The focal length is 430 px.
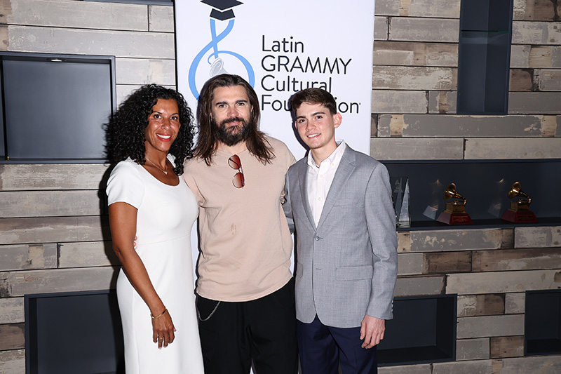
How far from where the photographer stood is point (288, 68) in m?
2.37

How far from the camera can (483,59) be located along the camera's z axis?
2.96m

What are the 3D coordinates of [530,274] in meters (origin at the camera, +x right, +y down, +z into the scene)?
(1.63, 0.57, 2.83)

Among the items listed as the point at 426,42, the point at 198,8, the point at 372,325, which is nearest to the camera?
the point at 372,325

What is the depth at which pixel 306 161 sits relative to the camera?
203cm

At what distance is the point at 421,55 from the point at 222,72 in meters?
1.25

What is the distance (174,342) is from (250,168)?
0.81 meters

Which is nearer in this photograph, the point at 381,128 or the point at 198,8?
the point at 198,8

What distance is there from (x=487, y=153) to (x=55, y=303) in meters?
2.88

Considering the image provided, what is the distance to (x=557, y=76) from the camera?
280 cm

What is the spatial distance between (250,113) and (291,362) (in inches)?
46.7

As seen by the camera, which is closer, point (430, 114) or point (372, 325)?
point (372, 325)

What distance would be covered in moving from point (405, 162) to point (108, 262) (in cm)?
186

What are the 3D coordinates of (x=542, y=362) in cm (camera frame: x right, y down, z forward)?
(176, 118, 291)

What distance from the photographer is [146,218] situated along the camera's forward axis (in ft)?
5.65

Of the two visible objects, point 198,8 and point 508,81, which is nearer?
point 198,8

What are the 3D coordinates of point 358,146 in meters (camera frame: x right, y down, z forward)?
(0.44, -0.23, 2.47)

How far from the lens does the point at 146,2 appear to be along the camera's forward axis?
94.0 inches

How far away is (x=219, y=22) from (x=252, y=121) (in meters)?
0.60

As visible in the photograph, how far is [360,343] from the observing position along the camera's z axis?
1.87m

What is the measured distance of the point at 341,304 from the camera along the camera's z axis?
6.09ft

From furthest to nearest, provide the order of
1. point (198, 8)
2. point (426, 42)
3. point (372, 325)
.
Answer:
point (426, 42) → point (198, 8) → point (372, 325)

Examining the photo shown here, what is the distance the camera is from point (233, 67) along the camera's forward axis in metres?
2.32
